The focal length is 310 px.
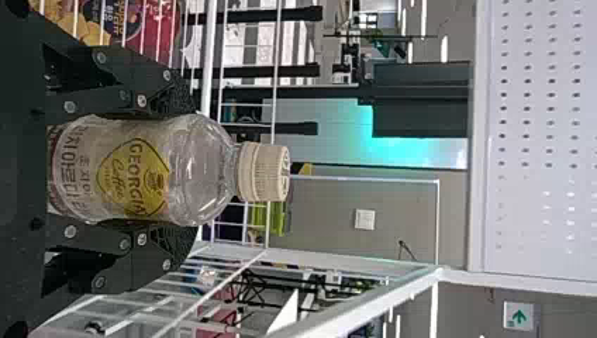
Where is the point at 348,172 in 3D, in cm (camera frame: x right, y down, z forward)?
(30.1, 3.2, 203.5)

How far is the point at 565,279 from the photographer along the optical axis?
335 mm

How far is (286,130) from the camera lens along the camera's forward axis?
5.274 ft

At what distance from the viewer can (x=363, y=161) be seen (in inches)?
79.45

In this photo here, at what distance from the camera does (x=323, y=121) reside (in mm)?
2091

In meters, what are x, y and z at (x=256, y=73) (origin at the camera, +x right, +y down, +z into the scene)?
(-0.251, -0.510, 1.662)

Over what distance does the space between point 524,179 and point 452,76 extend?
1.06 metres

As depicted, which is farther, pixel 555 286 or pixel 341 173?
pixel 341 173

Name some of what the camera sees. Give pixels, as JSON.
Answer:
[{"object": "clear bottle", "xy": [141, 169]}]

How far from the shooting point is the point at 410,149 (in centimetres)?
197.7

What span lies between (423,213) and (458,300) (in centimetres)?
130.4

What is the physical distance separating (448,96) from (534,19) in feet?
3.22

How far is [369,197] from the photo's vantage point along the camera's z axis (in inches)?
77.18

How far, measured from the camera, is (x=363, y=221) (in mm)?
1951

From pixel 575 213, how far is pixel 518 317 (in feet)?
9.51

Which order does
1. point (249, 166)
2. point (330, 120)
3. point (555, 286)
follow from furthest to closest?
point (330, 120) > point (555, 286) > point (249, 166)

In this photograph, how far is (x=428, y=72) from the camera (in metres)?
1.28

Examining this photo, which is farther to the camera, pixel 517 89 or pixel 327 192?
pixel 327 192
